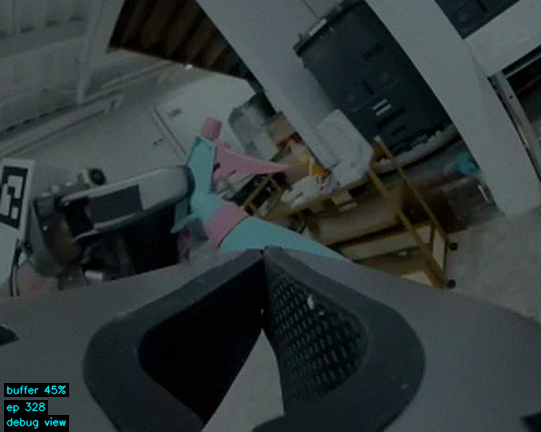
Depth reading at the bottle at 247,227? about 0.19 m
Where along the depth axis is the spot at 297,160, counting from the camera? about 1.75 m
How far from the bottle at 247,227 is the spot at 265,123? about 2.27 m
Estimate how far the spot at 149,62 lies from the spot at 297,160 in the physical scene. about 2.67 m
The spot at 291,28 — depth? about 1.71 m
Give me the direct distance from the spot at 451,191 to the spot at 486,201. about 0.17 m
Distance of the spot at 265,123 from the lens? about 2.32 m
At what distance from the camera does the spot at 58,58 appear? about 2.03 m
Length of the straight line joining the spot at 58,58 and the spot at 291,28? about 2.32 m
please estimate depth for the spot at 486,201 about 1.14 m
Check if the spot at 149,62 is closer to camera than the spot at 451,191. nope
